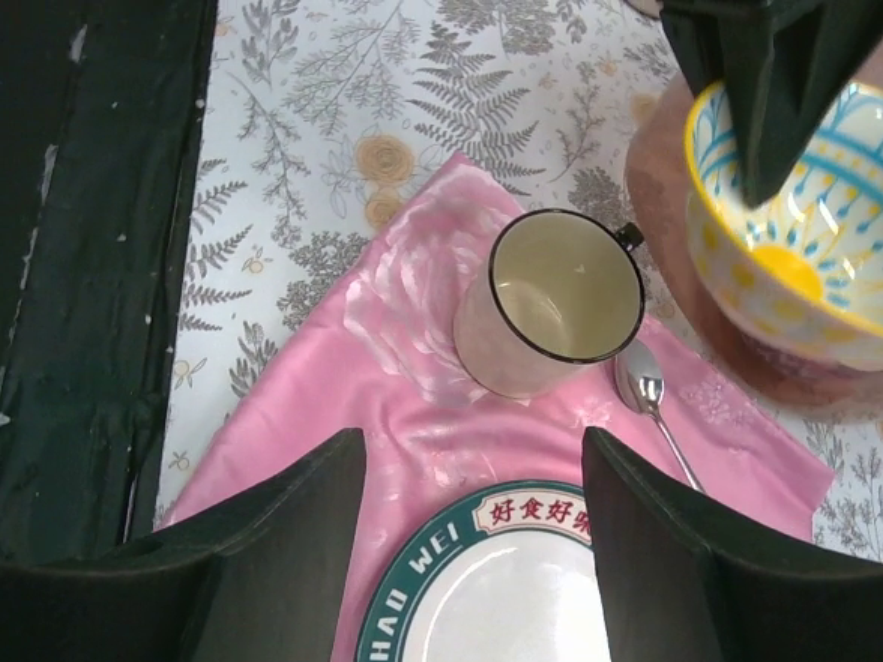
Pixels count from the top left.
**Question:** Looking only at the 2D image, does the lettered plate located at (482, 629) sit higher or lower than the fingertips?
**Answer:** The lettered plate located at (482, 629) is lower in the 2D image.

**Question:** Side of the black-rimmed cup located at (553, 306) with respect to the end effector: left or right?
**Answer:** From what I can see, right.

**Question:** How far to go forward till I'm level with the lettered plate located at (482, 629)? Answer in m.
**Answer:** 0.014 meters or so.

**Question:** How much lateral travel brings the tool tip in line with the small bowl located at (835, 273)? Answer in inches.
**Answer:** 5.6 inches right to line up with the small bowl located at (835, 273).

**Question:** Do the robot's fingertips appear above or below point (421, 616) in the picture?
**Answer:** The robot's fingertips appear above point (421, 616) in the picture.

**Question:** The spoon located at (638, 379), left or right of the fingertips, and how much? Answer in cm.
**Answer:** About 10.5 centimeters right.

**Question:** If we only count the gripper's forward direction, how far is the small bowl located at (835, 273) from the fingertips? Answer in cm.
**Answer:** 9.6 centimeters in the pointing direction.

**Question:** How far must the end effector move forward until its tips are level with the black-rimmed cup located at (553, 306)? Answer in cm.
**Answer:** Estimated 19.6 centimeters.

